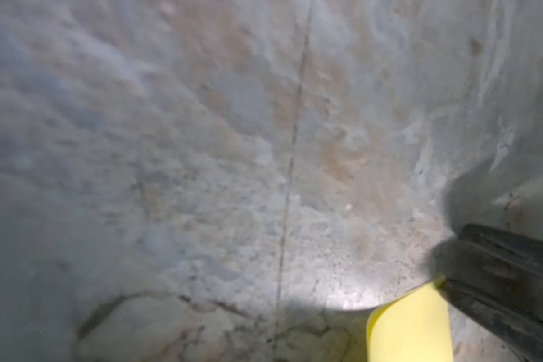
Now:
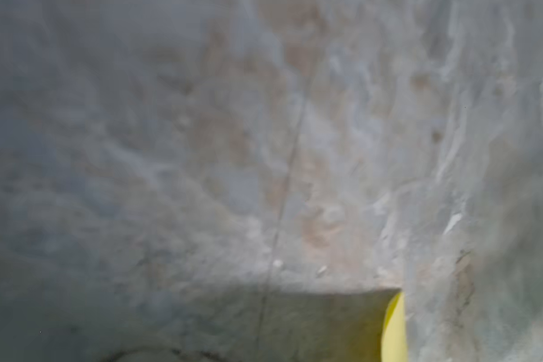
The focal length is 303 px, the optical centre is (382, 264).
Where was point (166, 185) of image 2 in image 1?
[153, 91]
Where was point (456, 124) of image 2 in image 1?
[499, 32]
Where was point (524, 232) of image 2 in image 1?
out of view
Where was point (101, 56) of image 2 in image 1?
out of view
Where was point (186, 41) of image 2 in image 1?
out of view
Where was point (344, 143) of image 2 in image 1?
[364, 49]
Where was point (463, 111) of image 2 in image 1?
[506, 16]
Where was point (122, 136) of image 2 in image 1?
[93, 23]
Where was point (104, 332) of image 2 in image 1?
[99, 271]
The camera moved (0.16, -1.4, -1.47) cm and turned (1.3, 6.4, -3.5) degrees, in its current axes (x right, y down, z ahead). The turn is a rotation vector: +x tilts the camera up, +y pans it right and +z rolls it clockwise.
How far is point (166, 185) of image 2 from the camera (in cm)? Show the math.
Match in image 1: (153, 91)
Lens distortion: small, but non-square pixels can throw off triangulation
Depth ~ 6.3 cm
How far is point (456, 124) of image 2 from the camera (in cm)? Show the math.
Match in image 1: (499, 32)
Lens distortion: small, but non-square pixels can throw off triangulation
Depth ~ 11.4 cm
